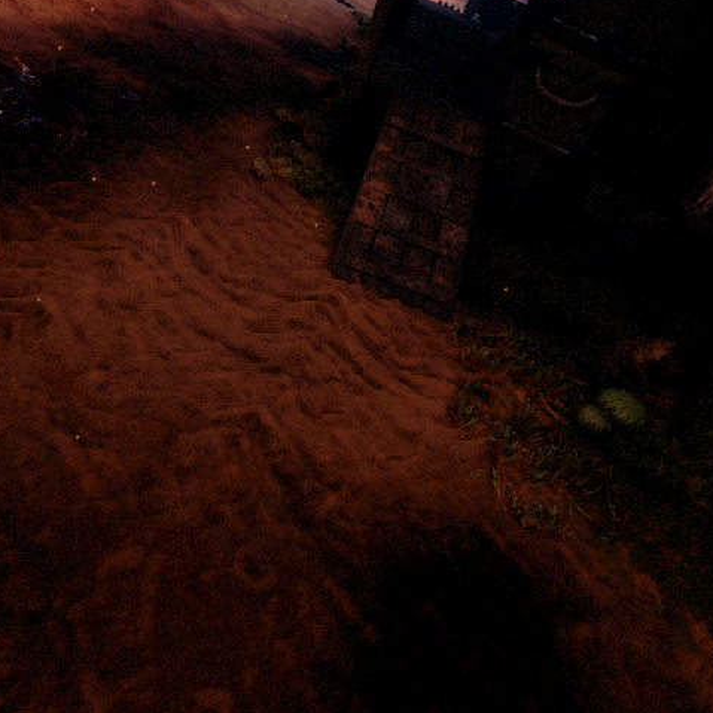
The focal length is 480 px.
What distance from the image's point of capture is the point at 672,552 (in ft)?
10.0

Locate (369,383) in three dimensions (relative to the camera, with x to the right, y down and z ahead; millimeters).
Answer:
(80, 182, 3192)

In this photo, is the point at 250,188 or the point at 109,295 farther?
the point at 250,188

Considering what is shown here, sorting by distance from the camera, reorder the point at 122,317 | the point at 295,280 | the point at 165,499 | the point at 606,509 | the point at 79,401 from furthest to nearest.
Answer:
1. the point at 295,280
2. the point at 606,509
3. the point at 122,317
4. the point at 79,401
5. the point at 165,499

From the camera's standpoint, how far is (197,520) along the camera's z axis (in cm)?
210

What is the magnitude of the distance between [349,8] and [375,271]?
15.4 meters

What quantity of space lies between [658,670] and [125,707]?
8.11 ft

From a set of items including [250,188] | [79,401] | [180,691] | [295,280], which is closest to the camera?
[180,691]

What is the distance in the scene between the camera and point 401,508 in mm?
2572

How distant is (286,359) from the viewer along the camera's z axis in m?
3.06

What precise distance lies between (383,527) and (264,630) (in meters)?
0.79

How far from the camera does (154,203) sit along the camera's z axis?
12.4 ft

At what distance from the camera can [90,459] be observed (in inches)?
83.3

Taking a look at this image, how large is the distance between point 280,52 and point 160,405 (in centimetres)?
828

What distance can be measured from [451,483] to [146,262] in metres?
2.48

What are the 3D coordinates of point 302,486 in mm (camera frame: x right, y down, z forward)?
(-284, 672, 2444)

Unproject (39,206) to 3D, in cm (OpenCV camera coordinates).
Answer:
(-224, -106, 324)

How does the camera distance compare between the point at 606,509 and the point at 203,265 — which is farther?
the point at 203,265

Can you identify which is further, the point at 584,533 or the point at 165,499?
the point at 584,533

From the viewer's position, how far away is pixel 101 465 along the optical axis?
2.12 meters

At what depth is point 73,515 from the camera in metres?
1.93

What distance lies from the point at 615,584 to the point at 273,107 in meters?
6.33

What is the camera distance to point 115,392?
7.90ft
